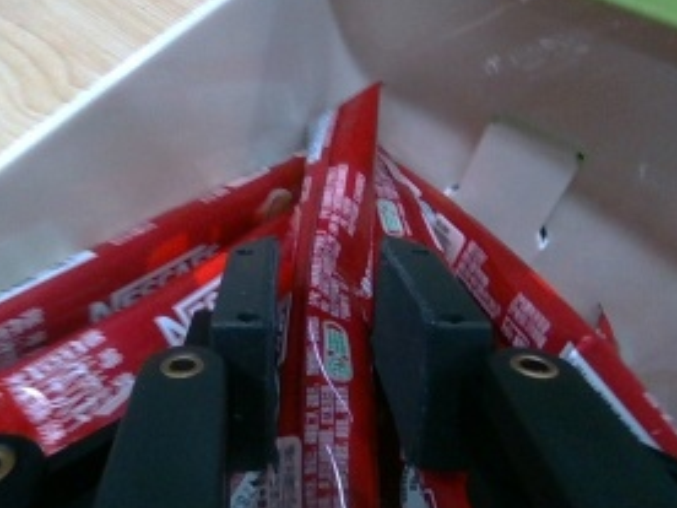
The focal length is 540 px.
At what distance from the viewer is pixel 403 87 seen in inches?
6.34

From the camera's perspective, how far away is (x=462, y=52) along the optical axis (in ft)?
0.460

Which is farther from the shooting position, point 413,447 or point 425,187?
point 425,187

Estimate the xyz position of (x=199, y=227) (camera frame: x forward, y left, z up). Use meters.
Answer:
(0.126, 0.034, 0.007)

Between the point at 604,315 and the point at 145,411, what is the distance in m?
0.160

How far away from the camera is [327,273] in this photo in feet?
0.303

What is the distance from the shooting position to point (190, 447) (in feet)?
0.179

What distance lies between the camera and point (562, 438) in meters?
0.059

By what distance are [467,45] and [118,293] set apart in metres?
0.103

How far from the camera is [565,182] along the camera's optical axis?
153mm

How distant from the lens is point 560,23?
4.71 inches

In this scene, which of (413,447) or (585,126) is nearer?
(413,447)

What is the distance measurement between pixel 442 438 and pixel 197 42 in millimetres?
90

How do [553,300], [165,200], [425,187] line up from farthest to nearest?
[425,187]
[165,200]
[553,300]

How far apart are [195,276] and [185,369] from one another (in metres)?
0.052

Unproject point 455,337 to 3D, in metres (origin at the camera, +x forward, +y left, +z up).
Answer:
(0.072, -0.015, -0.011)

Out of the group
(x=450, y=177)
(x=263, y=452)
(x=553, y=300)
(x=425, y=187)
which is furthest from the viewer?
(x=450, y=177)

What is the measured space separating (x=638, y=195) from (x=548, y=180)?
2.2 centimetres

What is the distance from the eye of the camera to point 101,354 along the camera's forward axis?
0.095 metres

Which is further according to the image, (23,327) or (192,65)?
(192,65)

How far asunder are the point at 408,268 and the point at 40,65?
268 millimetres

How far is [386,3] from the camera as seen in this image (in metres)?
0.139

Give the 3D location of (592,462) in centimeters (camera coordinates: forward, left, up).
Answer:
(5.6, -2.5, -2.1)
